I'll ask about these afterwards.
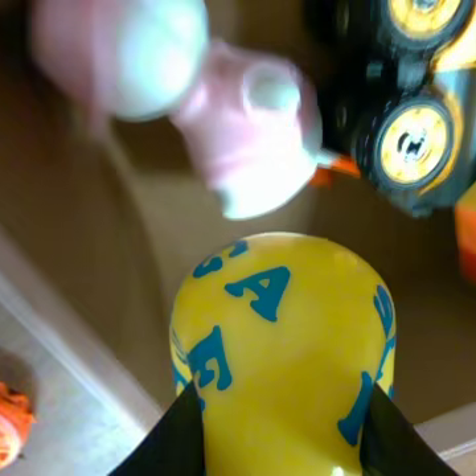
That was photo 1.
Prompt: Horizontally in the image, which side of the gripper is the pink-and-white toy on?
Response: Left.

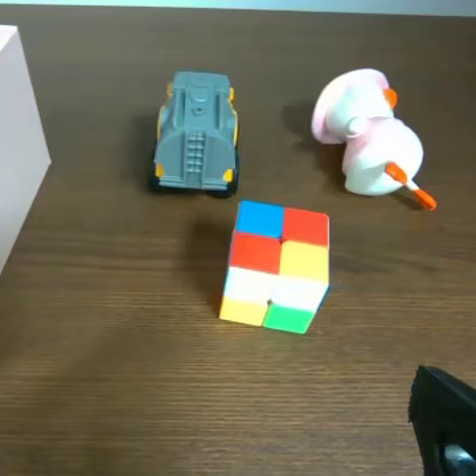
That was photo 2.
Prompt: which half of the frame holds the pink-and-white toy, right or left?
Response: Right.

